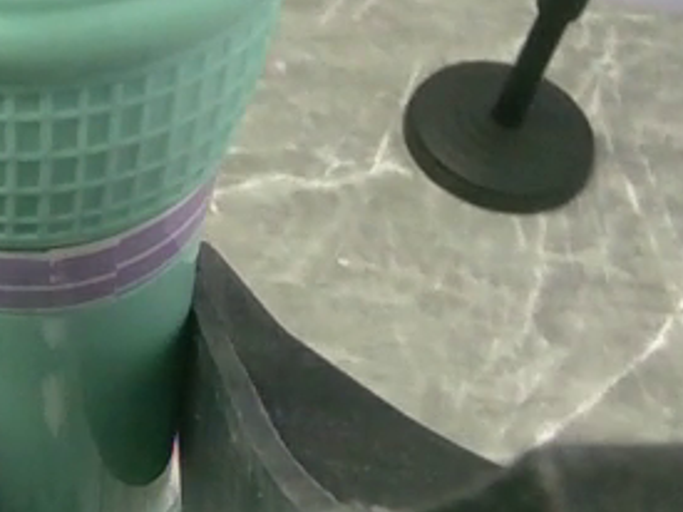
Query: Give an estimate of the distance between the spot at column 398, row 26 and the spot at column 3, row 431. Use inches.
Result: 25.3 inches
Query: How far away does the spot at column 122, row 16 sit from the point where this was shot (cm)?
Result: 7.3 centimetres
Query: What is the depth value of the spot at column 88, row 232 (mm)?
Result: 91 millimetres
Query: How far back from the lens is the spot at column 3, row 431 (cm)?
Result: 11.3 centimetres
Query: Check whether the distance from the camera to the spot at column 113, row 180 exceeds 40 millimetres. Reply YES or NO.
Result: YES
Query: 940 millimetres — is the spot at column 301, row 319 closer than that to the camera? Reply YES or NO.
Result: YES
